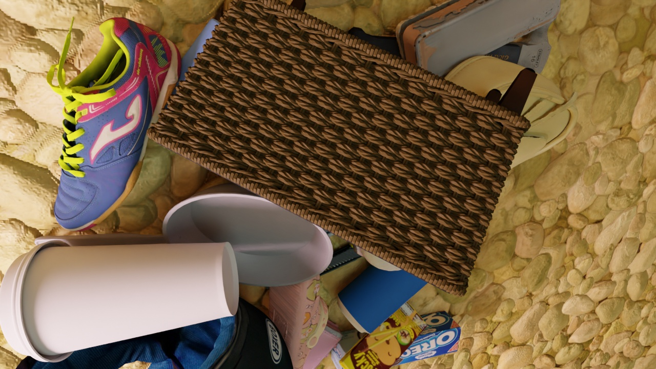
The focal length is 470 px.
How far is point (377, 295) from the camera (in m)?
0.700
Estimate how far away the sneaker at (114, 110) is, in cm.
50.0
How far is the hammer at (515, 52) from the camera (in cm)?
64.3
